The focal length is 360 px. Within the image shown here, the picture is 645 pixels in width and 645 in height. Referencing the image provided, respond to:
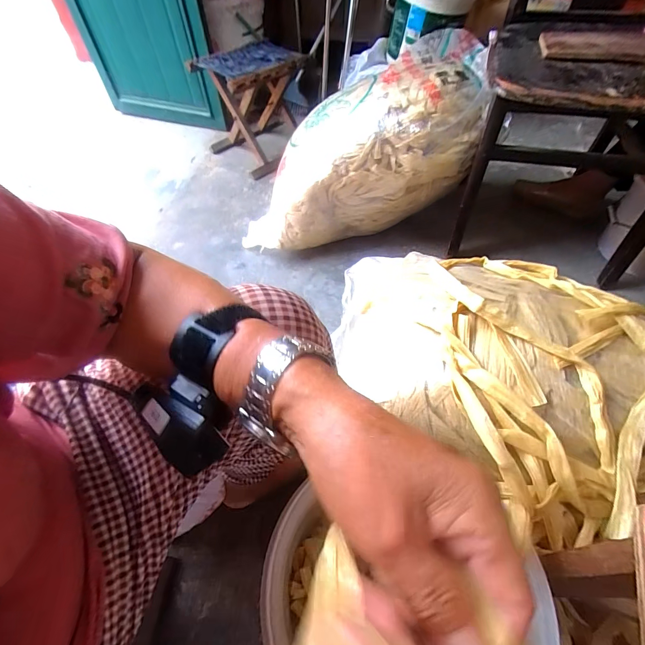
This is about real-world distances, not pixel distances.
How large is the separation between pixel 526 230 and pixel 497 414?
2.529ft

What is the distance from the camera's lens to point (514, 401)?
17.79 inches

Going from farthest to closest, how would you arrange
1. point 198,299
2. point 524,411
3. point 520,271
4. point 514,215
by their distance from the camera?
point 514,215, point 520,271, point 524,411, point 198,299

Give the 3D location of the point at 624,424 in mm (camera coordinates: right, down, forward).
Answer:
(388, 131, 463)

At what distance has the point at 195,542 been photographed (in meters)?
0.580

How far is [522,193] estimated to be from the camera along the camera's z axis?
1.093 m

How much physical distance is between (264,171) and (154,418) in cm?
113.7

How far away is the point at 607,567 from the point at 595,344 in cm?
31.3

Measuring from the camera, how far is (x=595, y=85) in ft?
2.021

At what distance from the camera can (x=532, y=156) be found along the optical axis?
2.391 feet

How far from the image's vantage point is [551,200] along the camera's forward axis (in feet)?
3.595

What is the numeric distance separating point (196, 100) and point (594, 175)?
53.35 inches

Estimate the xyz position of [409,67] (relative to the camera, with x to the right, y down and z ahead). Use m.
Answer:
(0.193, -0.569, 0.803)

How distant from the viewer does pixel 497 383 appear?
0.467 meters

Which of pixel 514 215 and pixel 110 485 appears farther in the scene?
pixel 514 215

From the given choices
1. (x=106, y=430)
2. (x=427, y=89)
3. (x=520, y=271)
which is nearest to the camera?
(x=106, y=430)

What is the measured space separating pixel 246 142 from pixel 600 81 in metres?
1.001

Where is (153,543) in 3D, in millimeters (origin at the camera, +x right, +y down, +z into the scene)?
(-135, 177, 288)

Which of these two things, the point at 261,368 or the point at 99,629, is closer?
the point at 261,368

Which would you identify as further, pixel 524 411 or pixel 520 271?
pixel 520 271

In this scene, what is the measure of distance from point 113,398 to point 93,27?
1.635 meters

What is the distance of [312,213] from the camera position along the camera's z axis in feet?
2.842

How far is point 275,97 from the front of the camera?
4.048ft
